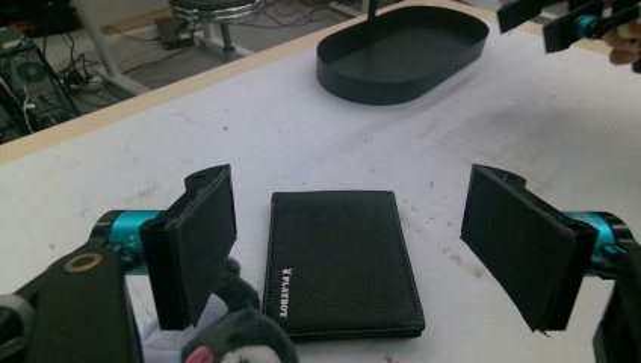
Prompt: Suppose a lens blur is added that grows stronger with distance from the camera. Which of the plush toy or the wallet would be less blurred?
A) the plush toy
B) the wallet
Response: A) the plush toy

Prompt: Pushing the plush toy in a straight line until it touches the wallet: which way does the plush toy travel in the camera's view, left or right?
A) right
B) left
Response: A) right

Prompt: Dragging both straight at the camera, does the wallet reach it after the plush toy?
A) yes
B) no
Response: A) yes

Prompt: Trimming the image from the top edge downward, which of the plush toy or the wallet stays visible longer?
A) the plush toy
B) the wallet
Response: A) the plush toy

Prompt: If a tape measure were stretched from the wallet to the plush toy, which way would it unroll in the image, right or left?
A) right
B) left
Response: B) left

